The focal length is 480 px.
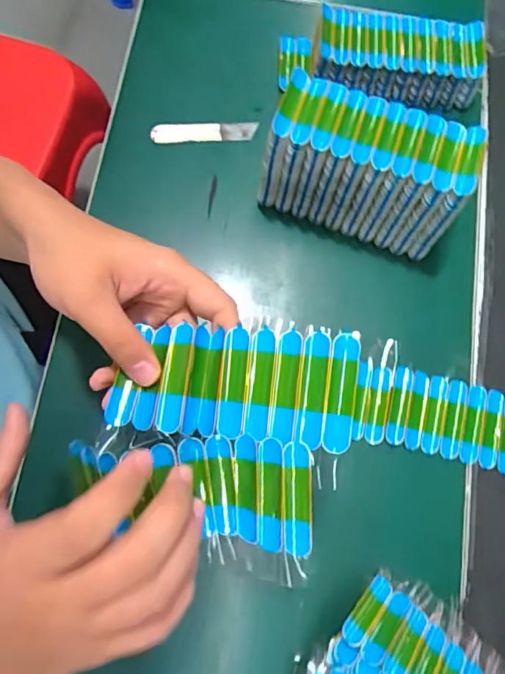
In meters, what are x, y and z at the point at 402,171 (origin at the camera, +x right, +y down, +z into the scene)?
(0.108, -0.119, 0.349)

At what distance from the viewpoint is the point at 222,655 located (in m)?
0.349

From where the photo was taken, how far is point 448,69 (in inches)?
17.25

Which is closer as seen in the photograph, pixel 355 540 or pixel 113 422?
pixel 113 422

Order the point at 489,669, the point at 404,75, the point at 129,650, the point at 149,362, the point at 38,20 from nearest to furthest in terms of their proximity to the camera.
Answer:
the point at 129,650, the point at 149,362, the point at 489,669, the point at 404,75, the point at 38,20

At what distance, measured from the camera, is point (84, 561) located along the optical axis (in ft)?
0.678

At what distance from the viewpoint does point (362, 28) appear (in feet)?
1.479

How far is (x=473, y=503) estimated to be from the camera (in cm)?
38.5

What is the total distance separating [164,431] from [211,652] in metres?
0.194

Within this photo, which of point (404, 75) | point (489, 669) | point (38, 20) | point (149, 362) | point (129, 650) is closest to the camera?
point (129, 650)

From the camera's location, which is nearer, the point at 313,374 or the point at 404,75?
the point at 313,374

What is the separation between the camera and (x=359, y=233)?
0.426m

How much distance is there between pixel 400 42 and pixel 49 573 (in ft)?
1.657

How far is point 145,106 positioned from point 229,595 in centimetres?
42.4

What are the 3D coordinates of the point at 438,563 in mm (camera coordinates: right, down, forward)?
(143, 174, 372)

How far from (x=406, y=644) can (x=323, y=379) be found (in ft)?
0.664

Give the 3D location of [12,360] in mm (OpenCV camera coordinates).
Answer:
(-194, 19, 392)

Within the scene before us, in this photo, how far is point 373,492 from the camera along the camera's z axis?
38.3 centimetres

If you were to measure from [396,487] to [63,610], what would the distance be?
0.263 meters

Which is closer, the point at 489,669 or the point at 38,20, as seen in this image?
the point at 489,669

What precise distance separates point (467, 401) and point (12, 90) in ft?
2.784

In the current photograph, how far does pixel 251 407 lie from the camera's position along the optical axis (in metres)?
0.270

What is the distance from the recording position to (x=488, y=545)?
37.7 cm
